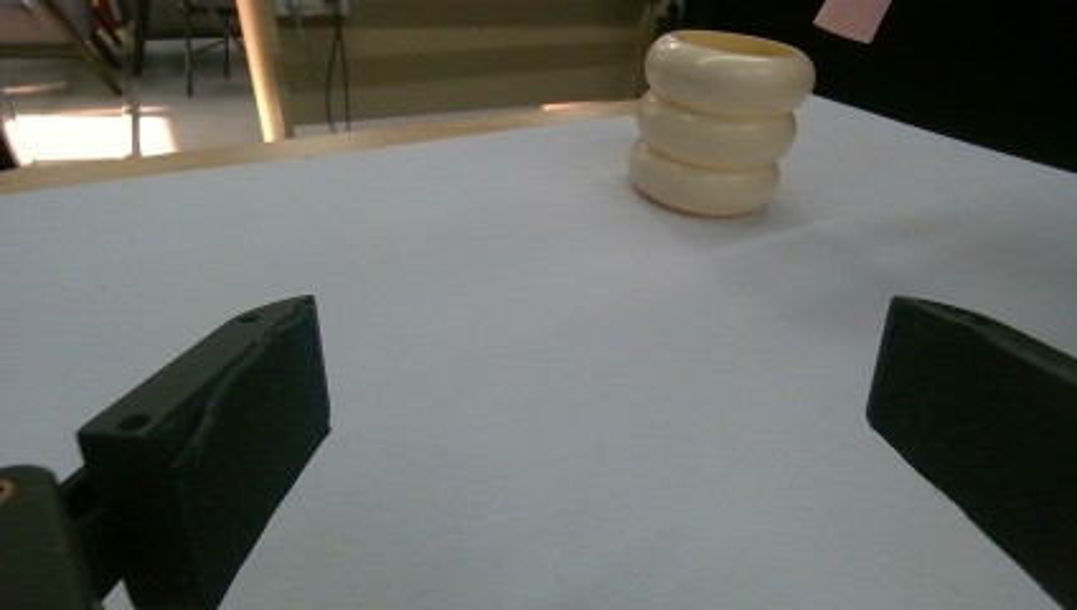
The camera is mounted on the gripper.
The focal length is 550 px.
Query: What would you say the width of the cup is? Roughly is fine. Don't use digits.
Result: ninety-seven millimetres
